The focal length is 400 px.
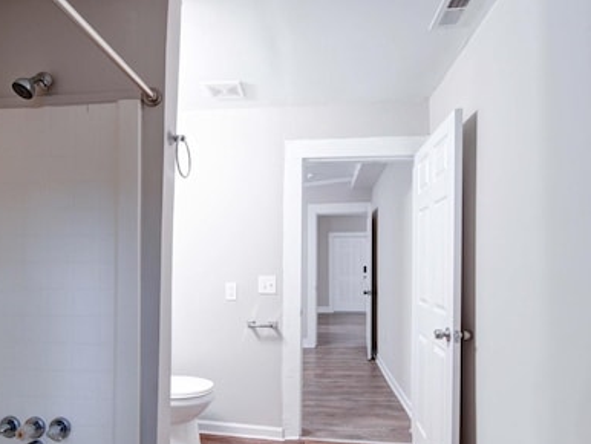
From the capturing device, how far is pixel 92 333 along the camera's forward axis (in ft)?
4.67

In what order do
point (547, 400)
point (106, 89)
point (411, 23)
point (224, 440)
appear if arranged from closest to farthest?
point (547, 400) → point (106, 89) → point (411, 23) → point (224, 440)

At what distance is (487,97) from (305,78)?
1.03 meters

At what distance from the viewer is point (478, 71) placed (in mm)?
2010

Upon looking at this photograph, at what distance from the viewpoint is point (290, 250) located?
2.75m

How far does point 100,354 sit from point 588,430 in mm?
1568

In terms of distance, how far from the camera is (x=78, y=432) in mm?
1367

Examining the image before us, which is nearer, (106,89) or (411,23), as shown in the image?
(106,89)

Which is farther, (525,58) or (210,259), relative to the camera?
(210,259)

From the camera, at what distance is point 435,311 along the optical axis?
222cm

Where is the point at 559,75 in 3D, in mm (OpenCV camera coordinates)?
(802, -434, 1350)

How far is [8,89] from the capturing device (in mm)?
1608

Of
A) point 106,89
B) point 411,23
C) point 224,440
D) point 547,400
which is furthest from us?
point 224,440

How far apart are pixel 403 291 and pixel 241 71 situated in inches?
96.9

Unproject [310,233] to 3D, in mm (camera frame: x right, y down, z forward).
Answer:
(204, 224, 6395)

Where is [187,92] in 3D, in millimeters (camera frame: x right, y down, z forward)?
(-701, -805, 2652)

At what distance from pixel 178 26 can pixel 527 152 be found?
1.41 metres

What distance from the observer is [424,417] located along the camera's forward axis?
7.58 ft

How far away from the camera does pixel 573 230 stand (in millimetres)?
1236

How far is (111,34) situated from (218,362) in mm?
2066

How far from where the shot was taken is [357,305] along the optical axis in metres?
8.71

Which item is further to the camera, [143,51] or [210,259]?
[210,259]

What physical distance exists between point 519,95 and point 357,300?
24.5ft
